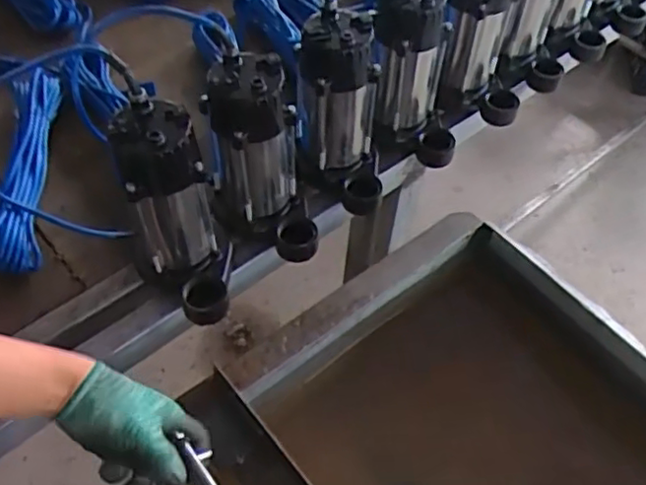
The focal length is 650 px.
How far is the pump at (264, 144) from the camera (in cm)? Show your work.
Endpoints: (243, 51), (284, 260)
Real size ~ 26.3 cm
Size in pixels = sqrt((284 - 243)**2 + (260 - 51)**2) = 213 px
Depth = focal length * real size / size in pixels = 650 * 26.3 / 213 = 80.3 cm
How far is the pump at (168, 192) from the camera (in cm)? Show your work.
Endpoints: (141, 89), (199, 325)
Real size ~ 27.4 cm
Size in pixels = sqrt((199 - 141)**2 + (325 - 89)**2) = 243 px
Depth = focal length * real size / size in pixels = 650 * 27.4 / 243 = 73.3 cm
